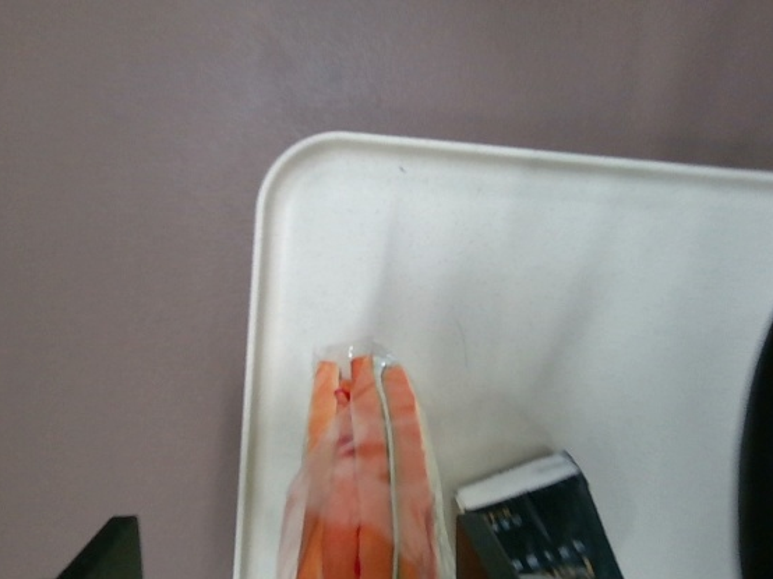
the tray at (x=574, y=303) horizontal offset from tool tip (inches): 4.4 right
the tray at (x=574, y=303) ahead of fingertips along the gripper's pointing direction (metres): 0.084
